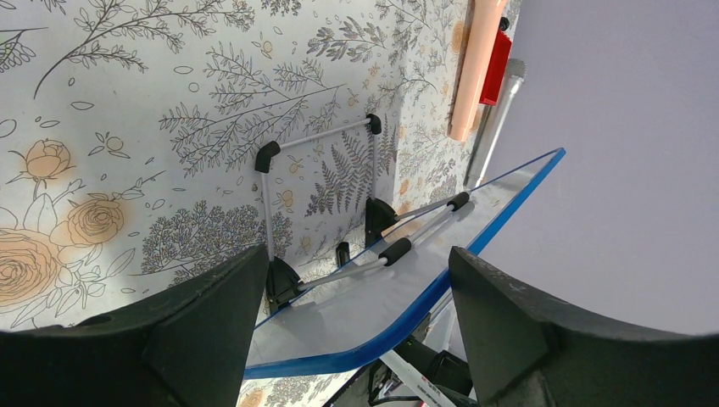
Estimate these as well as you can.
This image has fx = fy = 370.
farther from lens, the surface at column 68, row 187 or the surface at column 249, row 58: the surface at column 249, row 58
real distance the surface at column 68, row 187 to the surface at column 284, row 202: 6.1 inches
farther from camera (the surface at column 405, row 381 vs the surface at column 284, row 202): the surface at column 284, row 202
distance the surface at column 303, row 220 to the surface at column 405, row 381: 7.1 inches
